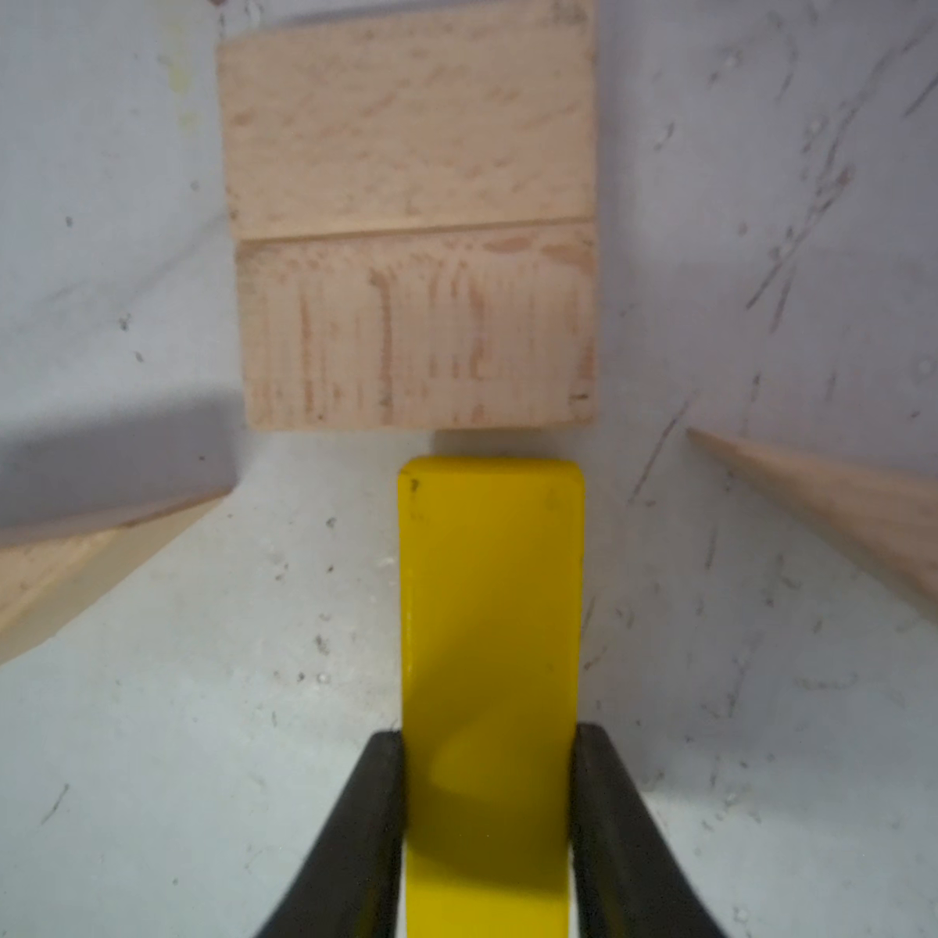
The planar move that aligns the end effector with the yellow bar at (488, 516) is 0.0 centimetres right and 4.2 centimetres up.
